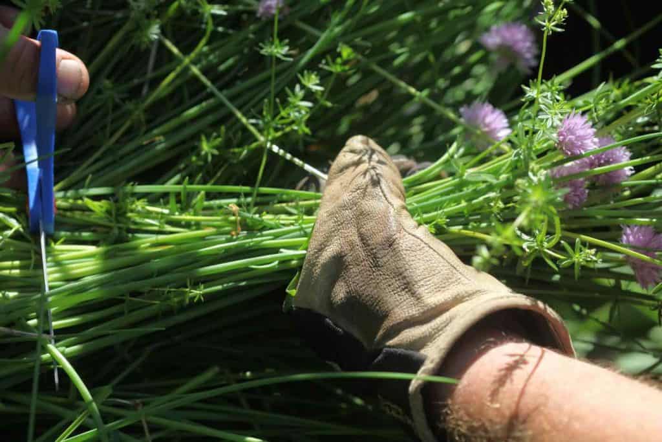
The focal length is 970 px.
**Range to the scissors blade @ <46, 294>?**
around 0.457m

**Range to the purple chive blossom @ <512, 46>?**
around 0.606m

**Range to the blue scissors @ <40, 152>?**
around 0.489m

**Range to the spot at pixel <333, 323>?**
around 0.472m

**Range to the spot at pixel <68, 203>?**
around 0.518m

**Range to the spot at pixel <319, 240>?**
around 0.476m

